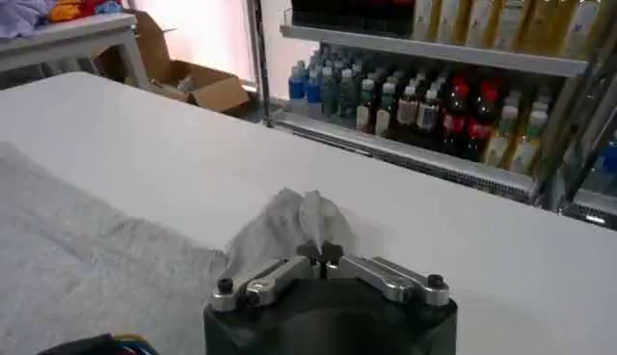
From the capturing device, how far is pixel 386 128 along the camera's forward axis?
1.100 meters

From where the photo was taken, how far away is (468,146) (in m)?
0.993

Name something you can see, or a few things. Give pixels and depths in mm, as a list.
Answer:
- crumpled sleeve (290, 226): 241 mm

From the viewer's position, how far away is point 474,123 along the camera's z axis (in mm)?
937

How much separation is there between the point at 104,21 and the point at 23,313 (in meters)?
1.033

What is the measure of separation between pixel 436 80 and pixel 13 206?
1096 mm

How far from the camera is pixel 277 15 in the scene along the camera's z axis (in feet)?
5.877

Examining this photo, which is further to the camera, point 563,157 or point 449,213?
point 563,157

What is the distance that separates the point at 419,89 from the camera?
101.6cm

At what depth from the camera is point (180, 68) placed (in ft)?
7.653

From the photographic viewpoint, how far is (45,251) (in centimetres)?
23.3

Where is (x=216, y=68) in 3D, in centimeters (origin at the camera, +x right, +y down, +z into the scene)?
(-68.9, -82.9, 229.0)

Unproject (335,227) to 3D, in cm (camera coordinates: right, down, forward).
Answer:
(1.7, 3.2, 23.7)

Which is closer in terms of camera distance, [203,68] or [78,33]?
[78,33]

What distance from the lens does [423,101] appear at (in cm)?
100.0

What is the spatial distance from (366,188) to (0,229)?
30.1 cm

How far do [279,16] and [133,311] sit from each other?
1889mm

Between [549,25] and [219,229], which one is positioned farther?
[549,25]
